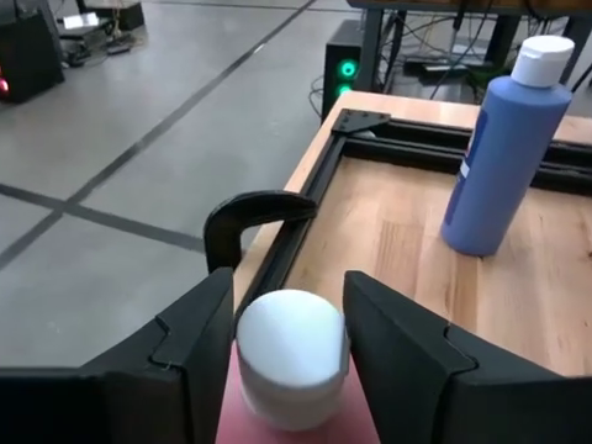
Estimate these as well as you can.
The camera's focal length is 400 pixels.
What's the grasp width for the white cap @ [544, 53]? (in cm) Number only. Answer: 2.9
